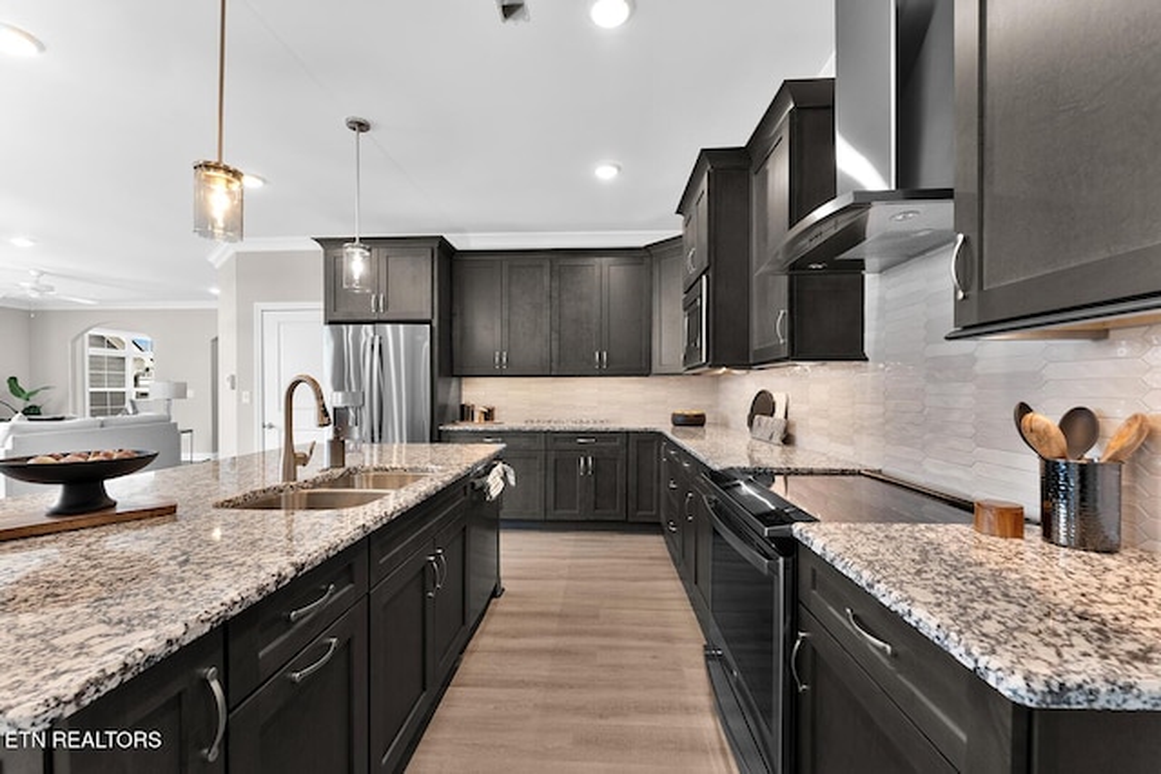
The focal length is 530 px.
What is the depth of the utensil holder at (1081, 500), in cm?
113.0
